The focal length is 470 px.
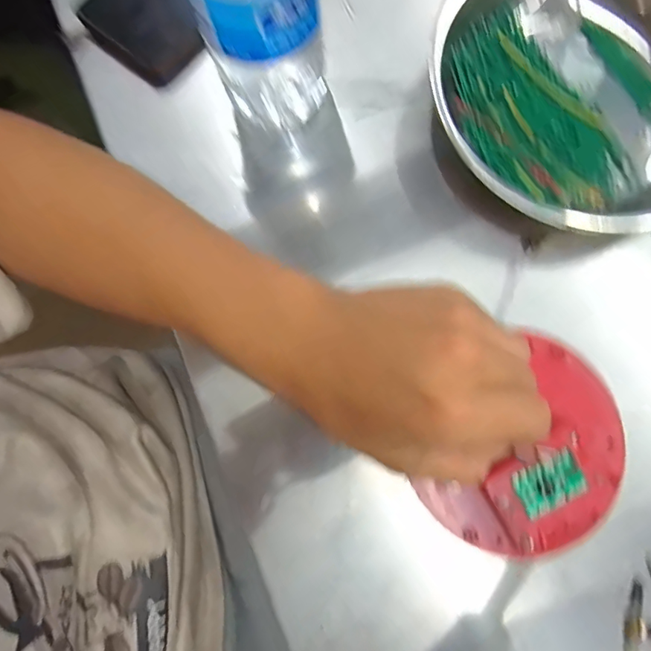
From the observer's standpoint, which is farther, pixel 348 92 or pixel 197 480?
pixel 197 480

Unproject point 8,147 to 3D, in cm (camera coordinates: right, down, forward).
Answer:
(-16.4, -9.4, 24.8)

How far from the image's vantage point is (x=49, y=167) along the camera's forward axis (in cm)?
25.3

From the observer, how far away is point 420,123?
12.65 inches

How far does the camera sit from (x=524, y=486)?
0.238m

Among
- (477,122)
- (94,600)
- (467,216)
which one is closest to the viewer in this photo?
(477,122)

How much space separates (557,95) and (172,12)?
0.258 m

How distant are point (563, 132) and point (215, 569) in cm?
39.2

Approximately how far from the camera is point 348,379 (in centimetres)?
20.6

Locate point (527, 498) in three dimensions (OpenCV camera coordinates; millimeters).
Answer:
(104, 88, 237)

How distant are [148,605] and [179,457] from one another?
95 millimetres

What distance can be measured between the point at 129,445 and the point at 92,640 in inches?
4.53

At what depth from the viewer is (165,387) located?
39.7 centimetres

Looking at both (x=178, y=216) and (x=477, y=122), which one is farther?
(x=477, y=122)

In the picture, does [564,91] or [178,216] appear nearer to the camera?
[178,216]

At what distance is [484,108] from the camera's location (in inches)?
11.12

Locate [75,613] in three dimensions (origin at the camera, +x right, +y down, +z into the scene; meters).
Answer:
(-0.146, 0.169, 0.296)

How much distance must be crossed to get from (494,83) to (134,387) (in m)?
0.346

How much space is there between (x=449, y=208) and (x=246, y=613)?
1.143ft

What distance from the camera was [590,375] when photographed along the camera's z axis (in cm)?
26.0

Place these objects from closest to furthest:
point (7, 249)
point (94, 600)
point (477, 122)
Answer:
point (7, 249) < point (477, 122) < point (94, 600)

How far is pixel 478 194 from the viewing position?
34.6 cm

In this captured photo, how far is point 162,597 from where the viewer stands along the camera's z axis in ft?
1.053
